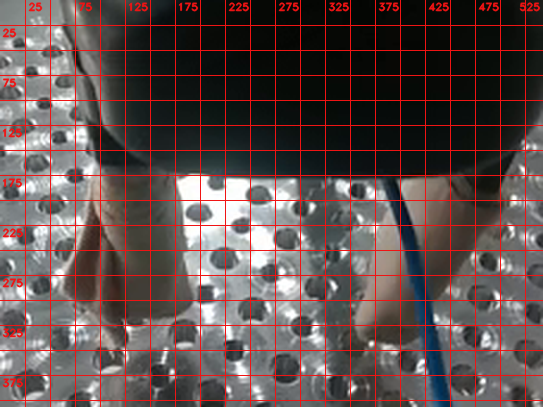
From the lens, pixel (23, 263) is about 20.0 cm away.
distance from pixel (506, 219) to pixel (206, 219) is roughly 9.1 cm
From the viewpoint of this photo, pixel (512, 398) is 17.9 cm away.
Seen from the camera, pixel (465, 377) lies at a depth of 18.2 cm.
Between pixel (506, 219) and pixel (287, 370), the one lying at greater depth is pixel (506, 219).
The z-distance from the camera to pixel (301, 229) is 21.6 cm.
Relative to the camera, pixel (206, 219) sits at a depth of 21.6 cm.
